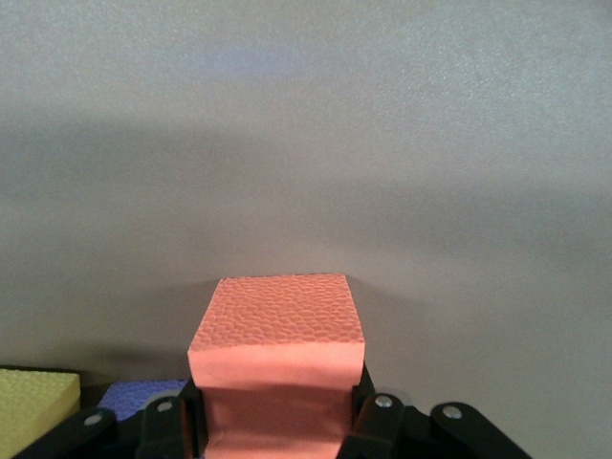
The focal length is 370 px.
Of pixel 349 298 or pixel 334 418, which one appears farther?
pixel 349 298

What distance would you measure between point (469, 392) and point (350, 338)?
120mm

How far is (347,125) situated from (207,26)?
2.63 inches

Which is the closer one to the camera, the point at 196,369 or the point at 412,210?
the point at 196,369

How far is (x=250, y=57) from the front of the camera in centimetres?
14.6

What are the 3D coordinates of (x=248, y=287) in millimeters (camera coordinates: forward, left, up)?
(166, 27, -25)

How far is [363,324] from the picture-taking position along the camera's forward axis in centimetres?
18.6

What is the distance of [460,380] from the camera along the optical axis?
198 mm

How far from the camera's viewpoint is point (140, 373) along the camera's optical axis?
19.1 centimetres

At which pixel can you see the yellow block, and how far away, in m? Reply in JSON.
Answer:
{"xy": [33, 406], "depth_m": 0.169}

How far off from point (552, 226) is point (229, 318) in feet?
0.500

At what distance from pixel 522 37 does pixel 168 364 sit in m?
0.220

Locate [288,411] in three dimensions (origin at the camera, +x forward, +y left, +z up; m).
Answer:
(0.129, 0.007, -0.064)

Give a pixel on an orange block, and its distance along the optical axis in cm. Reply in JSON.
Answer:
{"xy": [277, 349], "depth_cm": 12.2}

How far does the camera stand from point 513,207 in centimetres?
16.9

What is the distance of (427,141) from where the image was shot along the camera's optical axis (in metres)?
0.159

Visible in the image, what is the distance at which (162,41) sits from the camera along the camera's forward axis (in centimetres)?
14.3

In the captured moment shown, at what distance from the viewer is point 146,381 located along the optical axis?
192mm

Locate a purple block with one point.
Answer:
[143,396]
